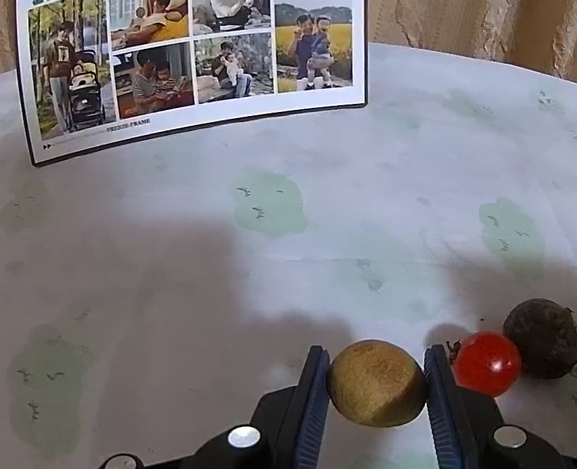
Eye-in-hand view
the brown kiwi at pixel [377, 383] z distance from camera = 4.0 in
range delta the surface at [347, 309] minus the surface at [552, 341] = 1.9 in
est. distance the brown kiwi at pixel [377, 383] to the surface at [347, 309] = 3.6 in
spatial distance the surface at [177, 424] to the surface at [158, 322] = 2.1 in
